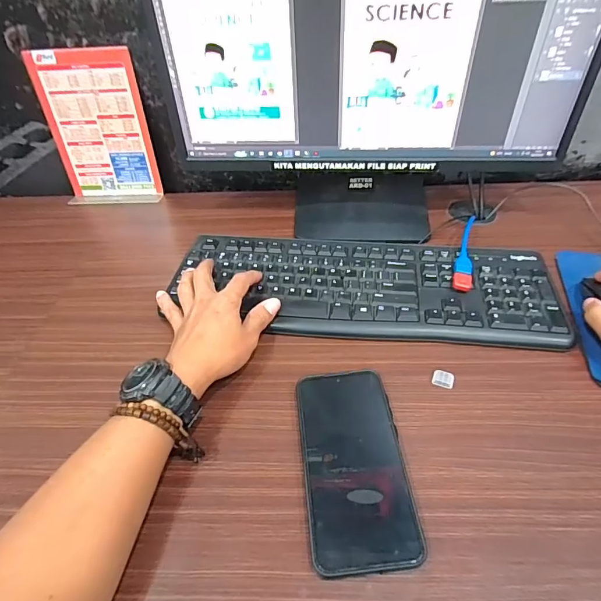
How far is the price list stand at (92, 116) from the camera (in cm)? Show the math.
Endpoints: (74, 48), (112, 204)
Real span ≈ 24.3 cm
Apparent span = √((112 - 74)² + (204 - 48)²) = 161 px
Focal length ≈ 410 px
Depth = focal length × real span / apparent span = 410 × 24.3 / 161 = 61.9 cm
